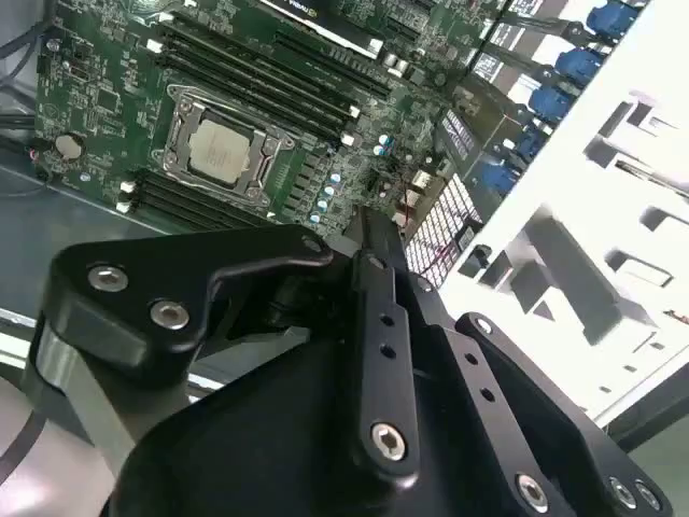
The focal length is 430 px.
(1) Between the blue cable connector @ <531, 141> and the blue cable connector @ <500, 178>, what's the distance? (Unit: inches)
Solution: 0.9
